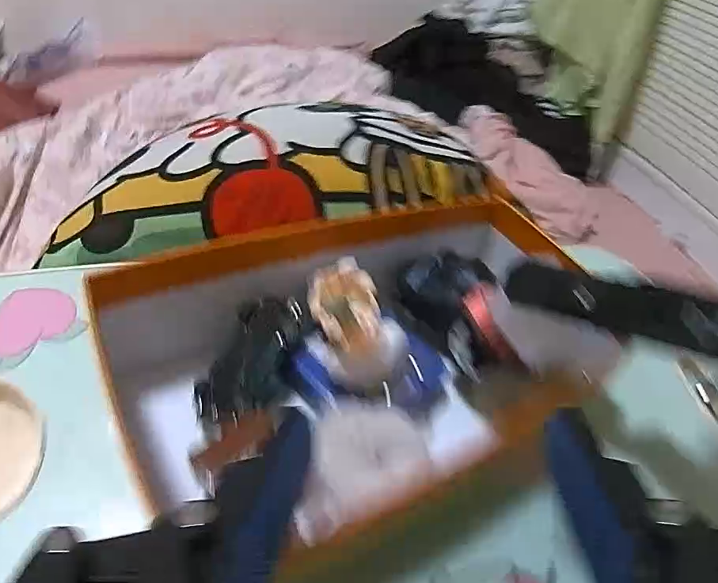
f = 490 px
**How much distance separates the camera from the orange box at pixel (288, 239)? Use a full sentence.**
Looking through the camera, the orange box at pixel (288, 239) is about 224 mm away.

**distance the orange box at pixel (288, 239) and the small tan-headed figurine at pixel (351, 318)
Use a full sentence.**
The segment joining the orange box at pixel (288, 239) and the small tan-headed figurine at pixel (351, 318) has a length of 47 mm.

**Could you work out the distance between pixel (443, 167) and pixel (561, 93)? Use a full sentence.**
Taking depth into account, pixel (443, 167) and pixel (561, 93) are 962 mm apart.

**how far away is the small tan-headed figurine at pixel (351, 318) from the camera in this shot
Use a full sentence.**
In this image, the depth of the small tan-headed figurine at pixel (351, 318) is roughly 220 mm.

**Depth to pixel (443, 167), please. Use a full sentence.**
The range from the camera to pixel (443, 167) is 357 mm.

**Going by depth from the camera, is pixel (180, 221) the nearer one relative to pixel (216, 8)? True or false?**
true

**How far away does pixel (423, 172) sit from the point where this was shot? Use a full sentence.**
The distance between the lens and pixel (423, 172) is 347 mm.

